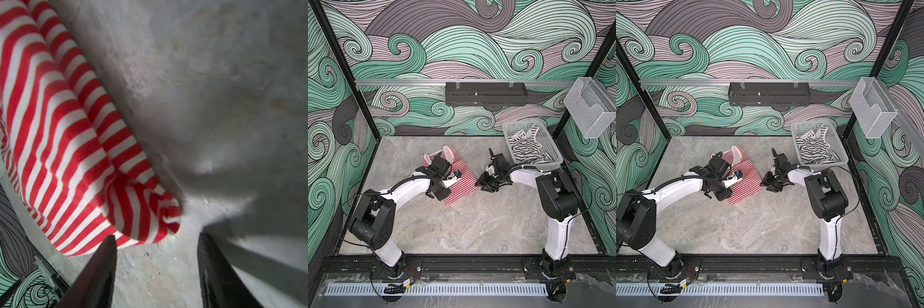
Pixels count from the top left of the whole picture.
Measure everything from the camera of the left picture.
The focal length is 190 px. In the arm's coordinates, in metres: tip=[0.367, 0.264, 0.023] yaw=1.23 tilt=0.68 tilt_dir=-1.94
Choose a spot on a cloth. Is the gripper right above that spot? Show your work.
Cloth: at (54, 133)
Going straight down, the gripper lands at: (154, 244)
Error right in the picture ≈ -0.051 m
Error up in the picture ≈ 0.048 m
Picture right, in the arm's axes = (cos(yaw), sin(yaw)) = (cos(1.23), sin(1.23)) = (0.334, 0.942)
Picture up, in the arm's axes = (-sin(yaw), cos(yaw)) = (-0.942, 0.334)
Move = error right × picture right + error up × picture up = -0.051 × (0.334, 0.942) + 0.048 × (-0.942, 0.334) = (-0.062, -0.032) m
Goal = tip + move = (0.367, 0.264) + (-0.062, -0.032) = (0.305, 0.232) m
Distance to move = √((-0.062)² + (-0.032)²) = 0.070 m
Lined up (within 0.02 m)? 0.070 ≥ 0.02, so no
